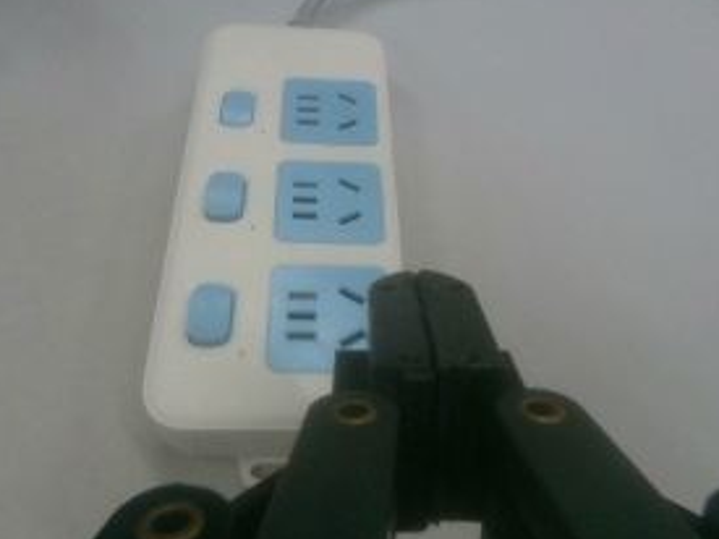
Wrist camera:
Can you see the white plastic power strip?
yes
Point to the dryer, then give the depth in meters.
no dryer in this image
